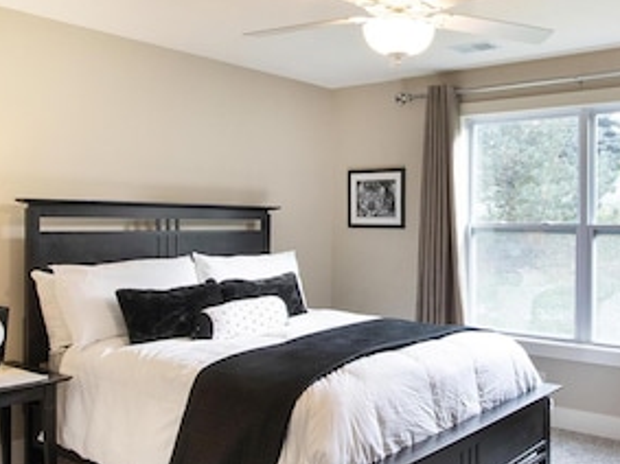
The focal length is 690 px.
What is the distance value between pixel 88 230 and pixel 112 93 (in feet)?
2.85

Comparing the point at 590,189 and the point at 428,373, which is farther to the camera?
the point at 590,189

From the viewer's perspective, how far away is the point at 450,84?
4920 mm

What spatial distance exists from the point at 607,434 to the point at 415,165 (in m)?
2.38

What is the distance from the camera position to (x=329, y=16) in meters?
3.79

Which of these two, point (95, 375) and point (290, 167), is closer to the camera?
point (95, 375)

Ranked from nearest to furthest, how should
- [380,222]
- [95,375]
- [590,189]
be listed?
1. [95,375]
2. [590,189]
3. [380,222]

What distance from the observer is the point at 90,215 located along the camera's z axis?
430 cm

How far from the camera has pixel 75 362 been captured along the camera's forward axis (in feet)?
12.3

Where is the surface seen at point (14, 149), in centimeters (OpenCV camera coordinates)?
(-157, -46, 410)

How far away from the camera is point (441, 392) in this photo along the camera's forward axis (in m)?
3.11

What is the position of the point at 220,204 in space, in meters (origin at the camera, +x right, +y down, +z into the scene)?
(-0.59, -0.20, 4.98)

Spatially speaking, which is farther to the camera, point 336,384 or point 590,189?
point 590,189

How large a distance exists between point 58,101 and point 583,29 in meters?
3.08

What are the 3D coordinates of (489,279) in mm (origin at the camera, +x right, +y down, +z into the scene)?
(1336, 348, 4941)

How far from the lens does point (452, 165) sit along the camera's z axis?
483 cm

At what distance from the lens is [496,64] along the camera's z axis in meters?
4.70

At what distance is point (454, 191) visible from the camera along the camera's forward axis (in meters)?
4.81

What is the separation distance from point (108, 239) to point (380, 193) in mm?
2093

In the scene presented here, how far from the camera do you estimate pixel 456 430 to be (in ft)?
10.1

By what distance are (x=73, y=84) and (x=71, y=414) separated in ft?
6.16

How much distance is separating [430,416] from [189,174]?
2598 mm

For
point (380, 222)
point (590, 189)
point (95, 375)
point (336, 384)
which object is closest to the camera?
point (336, 384)
